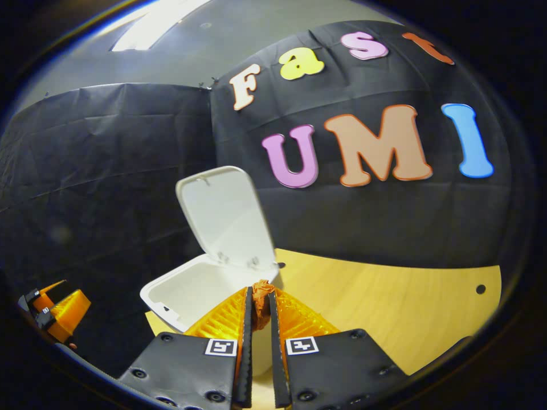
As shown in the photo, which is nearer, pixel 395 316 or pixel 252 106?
pixel 395 316

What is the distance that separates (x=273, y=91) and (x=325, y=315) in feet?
3.41

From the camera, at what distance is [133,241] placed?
82.2cm

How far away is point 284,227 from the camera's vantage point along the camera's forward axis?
918mm

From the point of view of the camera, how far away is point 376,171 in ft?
1.90

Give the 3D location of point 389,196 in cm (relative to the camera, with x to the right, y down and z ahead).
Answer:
(40.3, -4.3, 56.3)

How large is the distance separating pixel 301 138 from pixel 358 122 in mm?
262

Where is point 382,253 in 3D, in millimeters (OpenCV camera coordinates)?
(418, 192, 606)

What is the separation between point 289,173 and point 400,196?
482 millimetres

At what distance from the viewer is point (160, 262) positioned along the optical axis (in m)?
0.93

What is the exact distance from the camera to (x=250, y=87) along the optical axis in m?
0.86

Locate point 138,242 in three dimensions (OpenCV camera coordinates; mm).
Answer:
(-768, 227, 845)

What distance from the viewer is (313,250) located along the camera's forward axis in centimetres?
82.3

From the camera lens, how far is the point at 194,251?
3.630 ft

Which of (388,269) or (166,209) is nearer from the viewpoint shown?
(388,269)

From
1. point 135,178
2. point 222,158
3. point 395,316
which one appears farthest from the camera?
point 222,158

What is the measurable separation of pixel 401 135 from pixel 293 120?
18.28 inches

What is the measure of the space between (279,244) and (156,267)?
29.65 inches

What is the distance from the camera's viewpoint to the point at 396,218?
1.823 feet

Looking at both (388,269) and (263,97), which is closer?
(388,269)

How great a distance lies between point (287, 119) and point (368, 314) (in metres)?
0.87

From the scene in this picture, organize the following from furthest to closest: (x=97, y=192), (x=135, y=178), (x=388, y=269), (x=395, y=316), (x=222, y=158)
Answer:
(x=222, y=158) > (x=135, y=178) > (x=97, y=192) > (x=388, y=269) > (x=395, y=316)

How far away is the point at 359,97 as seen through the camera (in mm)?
538
